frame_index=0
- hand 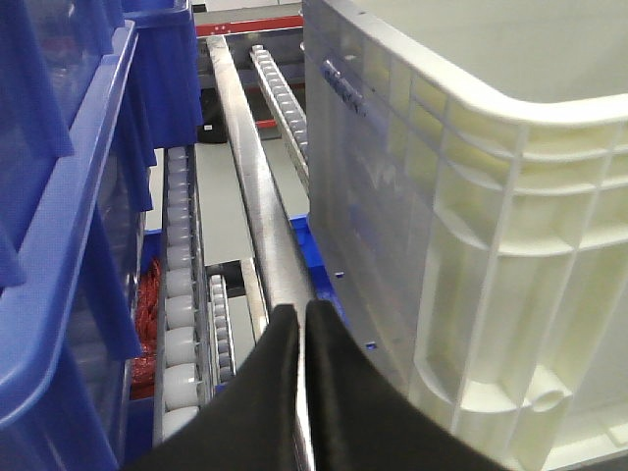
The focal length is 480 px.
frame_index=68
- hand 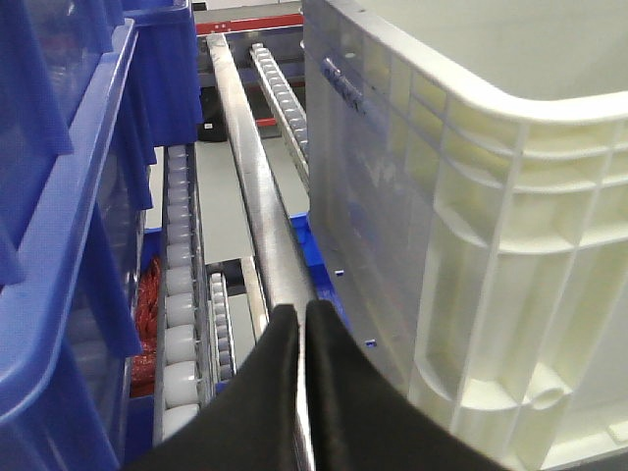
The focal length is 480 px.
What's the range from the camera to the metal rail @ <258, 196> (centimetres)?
around 43.2 centimeters

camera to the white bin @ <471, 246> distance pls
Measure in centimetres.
around 19.5 centimeters

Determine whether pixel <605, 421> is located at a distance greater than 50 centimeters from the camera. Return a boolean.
false

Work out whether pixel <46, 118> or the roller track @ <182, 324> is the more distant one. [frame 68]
the roller track @ <182, 324>

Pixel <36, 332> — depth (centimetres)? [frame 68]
around 14.8 centimeters

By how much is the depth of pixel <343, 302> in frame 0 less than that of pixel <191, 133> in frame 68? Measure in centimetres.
26.3 centimeters

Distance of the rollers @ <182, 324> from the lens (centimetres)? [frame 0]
around 38.7 centimeters

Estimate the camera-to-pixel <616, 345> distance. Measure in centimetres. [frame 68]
around 23.0 centimeters

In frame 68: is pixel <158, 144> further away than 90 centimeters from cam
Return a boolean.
false

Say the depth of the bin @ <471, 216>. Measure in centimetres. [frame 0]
around 19.2 centimeters

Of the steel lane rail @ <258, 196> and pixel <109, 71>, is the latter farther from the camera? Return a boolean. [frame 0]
false

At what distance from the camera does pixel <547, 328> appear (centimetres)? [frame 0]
around 20.2 centimeters

